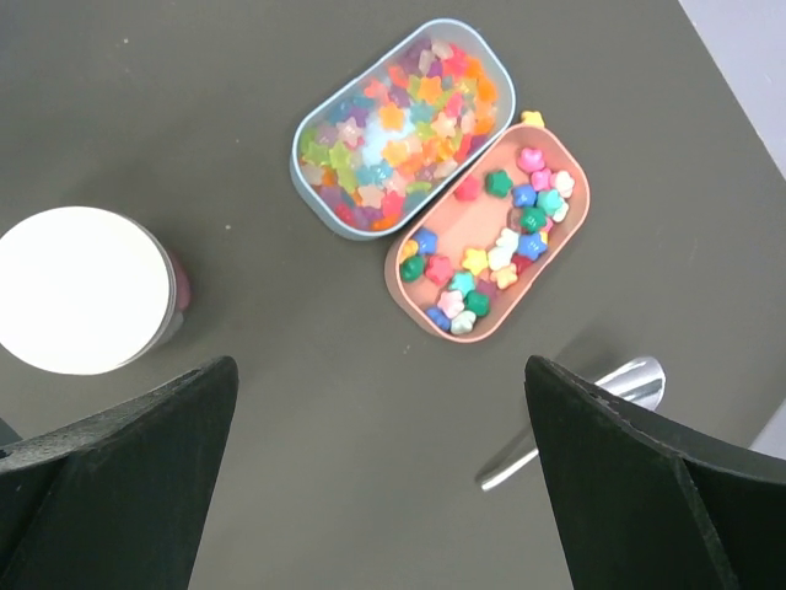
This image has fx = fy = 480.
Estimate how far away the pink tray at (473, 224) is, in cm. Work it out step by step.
Actual span ≈ 10.1 cm
Edges: (448, 192), (534, 278)
Span in pixels = √((534 - 448)² + (278 - 192)²) = 122 px
Depth = focal length · actual span / span in pixels = 480 · 10.1 / 122 = 39.7 cm
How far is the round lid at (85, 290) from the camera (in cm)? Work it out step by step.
Actual span ≈ 8.3 cm
Edges: (85, 208), (85, 374)
Span in pixels = 374 - 208 = 166 px
Depth = focal length · actual span / span in pixels = 480 · 8.3 / 166 = 24.0 cm
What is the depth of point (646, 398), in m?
0.404
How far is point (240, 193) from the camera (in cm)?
36.1
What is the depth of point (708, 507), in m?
0.064
